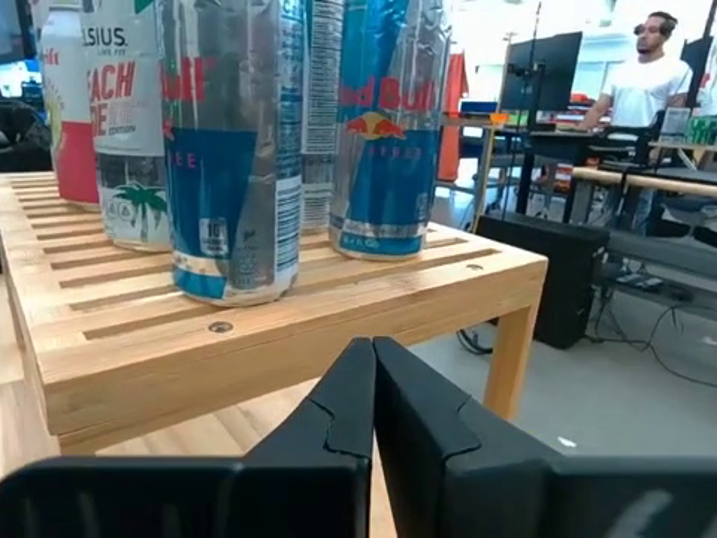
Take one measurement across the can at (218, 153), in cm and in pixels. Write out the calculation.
Actual size ≈ 4.9 cm
Opposite edges: (166, 153), (299, 153)
Apparent size = 299 - 166 = 133 px
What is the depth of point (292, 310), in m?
0.19
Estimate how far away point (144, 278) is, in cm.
20.9
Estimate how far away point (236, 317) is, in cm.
18.0
